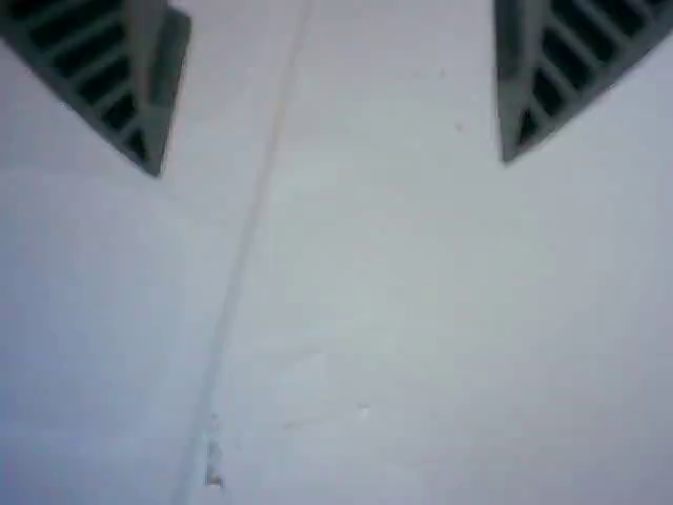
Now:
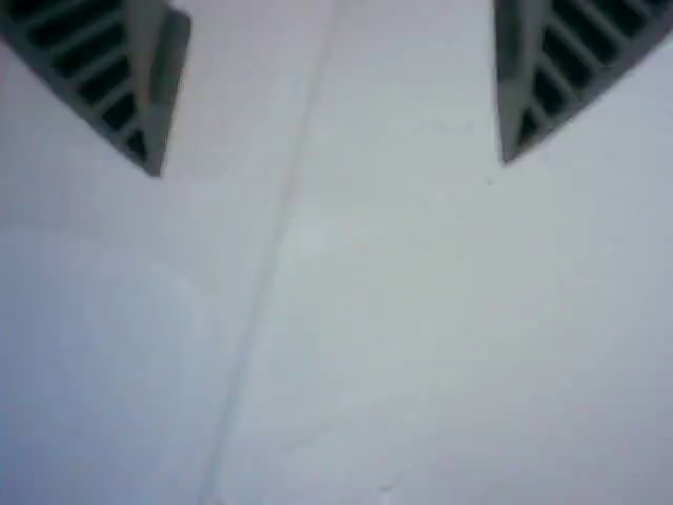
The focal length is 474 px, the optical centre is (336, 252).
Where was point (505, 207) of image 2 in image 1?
[508, 242]
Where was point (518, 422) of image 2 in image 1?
[524, 448]
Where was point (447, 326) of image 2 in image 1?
[455, 353]
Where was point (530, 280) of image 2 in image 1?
[533, 310]
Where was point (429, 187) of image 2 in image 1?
[437, 222]
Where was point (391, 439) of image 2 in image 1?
[401, 463]
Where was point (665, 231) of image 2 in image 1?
[658, 266]
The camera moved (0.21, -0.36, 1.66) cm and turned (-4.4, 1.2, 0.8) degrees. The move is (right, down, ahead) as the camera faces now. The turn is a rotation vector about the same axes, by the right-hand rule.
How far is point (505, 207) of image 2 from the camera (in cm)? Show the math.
Same point in image 1: (508, 242)
Lens distortion: small
With the camera's turn undone = (508, 242) rotated by (4.4, -1.2, -0.8) degrees = (497, 203)
Parallax in x = 497 - 505 = -8 px, too small to triangulate
Depth by eye ~ 19.9 cm
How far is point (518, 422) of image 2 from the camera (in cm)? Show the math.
Same point in image 1: (524, 448)
Lens distortion: small
With the camera's turn undone = (524, 448) rotated by (4.4, -1.2, -0.8) degrees = (510, 403)
Parallax in y = 403 - 422 = -19 px
Pixels from centre = 403 - 252 = 151 px
Depth = (focal length * move down - pixels from centre * move ahead) / parallax = (474 * (-0.36) - 151 * 1.66) / (-19) = (-170.64 - 250.66) / (-19) = -421.3 / (-19) = 22.2 cm
